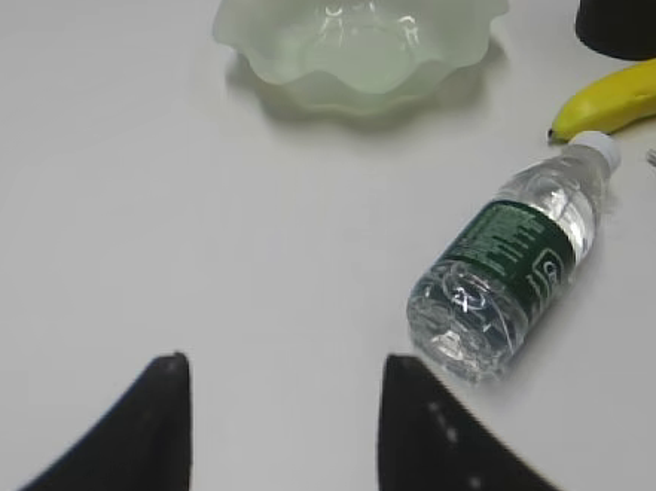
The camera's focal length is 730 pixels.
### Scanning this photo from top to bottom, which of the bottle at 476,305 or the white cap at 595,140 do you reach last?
The bottle.

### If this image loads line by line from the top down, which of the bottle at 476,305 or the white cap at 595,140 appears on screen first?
The white cap.

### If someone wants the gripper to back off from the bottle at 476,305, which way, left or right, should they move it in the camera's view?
Left.

